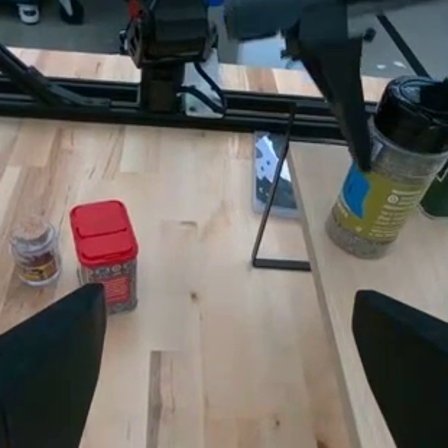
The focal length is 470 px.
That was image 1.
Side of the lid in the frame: left.
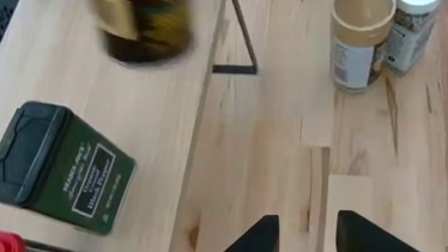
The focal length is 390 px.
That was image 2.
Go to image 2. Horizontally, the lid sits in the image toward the left.
